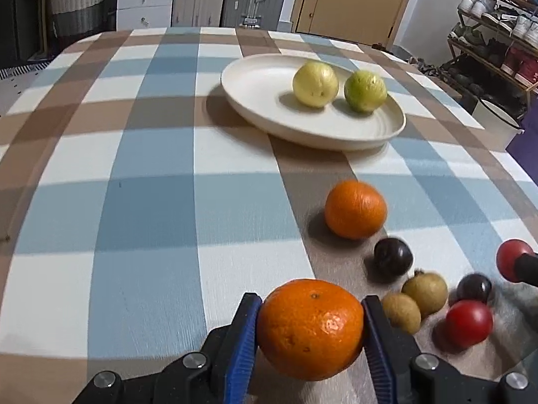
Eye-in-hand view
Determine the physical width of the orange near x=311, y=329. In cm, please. 4 centimetres
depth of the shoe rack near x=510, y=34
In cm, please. 110 centimetres
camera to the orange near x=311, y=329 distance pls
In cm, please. 10 centimetres
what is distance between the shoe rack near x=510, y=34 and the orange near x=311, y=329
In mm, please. 1726 millimetres
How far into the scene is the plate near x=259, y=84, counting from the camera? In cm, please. 32 centimetres
